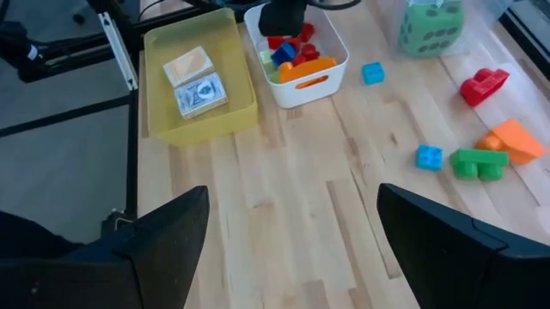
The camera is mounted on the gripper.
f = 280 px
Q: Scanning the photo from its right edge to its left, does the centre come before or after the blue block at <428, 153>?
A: After
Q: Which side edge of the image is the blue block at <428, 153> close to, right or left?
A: Right
